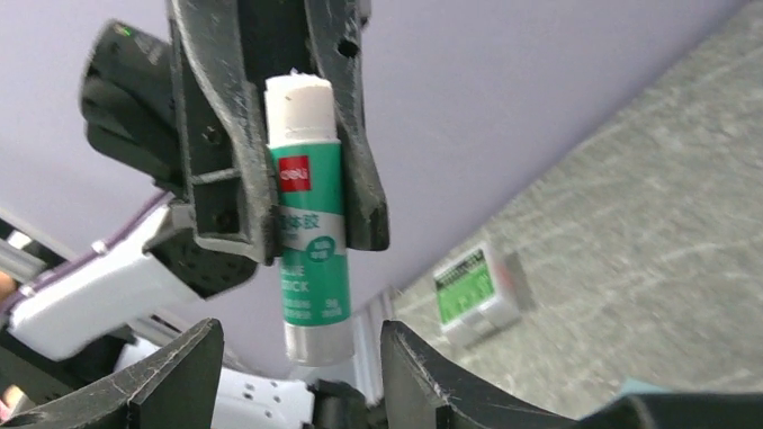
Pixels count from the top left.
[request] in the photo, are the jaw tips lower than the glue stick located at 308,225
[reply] Yep
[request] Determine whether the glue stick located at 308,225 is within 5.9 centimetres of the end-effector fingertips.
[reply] Yep
